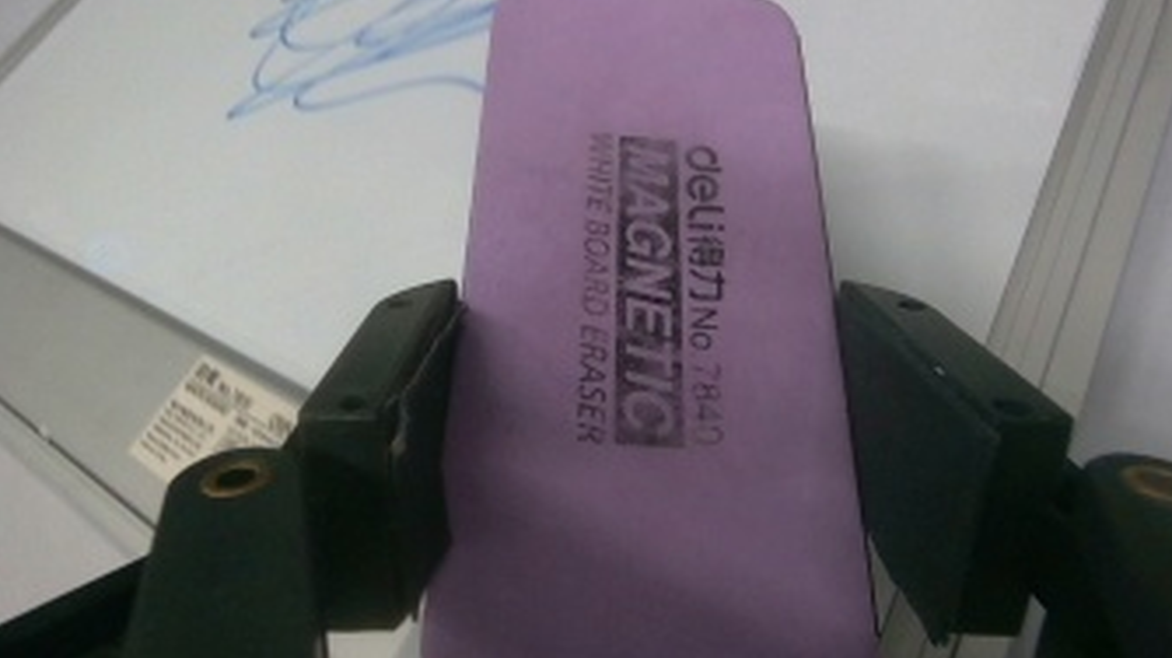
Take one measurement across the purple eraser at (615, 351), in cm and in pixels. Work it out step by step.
Real size ≈ 4.3 cm
Edge pixels: (460, 351), (837, 351)
Size in pixels = 837 − 460 = 377 px
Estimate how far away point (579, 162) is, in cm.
9.4
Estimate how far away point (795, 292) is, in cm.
8.8
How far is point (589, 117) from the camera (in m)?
0.096
